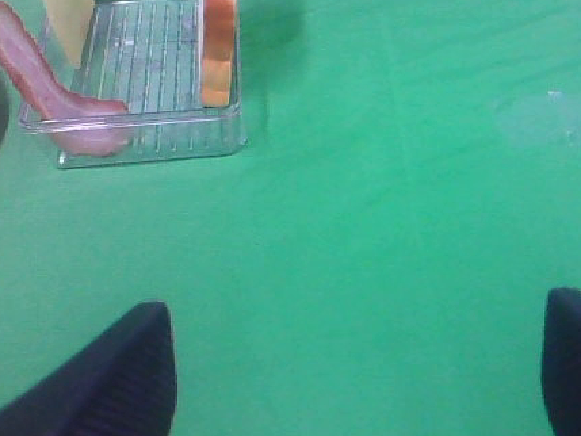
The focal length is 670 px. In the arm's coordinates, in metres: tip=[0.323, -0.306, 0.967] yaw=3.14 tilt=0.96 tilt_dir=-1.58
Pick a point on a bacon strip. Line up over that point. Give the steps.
Bacon strip: at (6, 35)
Going straight down, the gripper lands: below the picture
Error right in the picture ≈ -0.193 m
Error up in the picture ≈ 0.248 m
Picture right, in the arm's axes = (cos(yaw), sin(yaw)) = (cos(3.14), sin(3.14)) = (-1.000, 0.002)
Picture up, in the arm's axes = (-sin(yaw), cos(yaw)) = (-0.002, -1.000)
Move = error right · picture right + error up · picture up = -0.193 · (-1.000, 0.002) + 0.248 · (-0.002, -1.000) = (0.193, -0.248) m
Goal = tip + move = (0.323, -0.306) + (0.193, -0.248) = (0.516, -0.554) m
Length of the move = √(0.193² + (-0.248)²) = 0.314 m
Already lined up (within 0.02 m)? 0.314 ≥ 0.02, so no
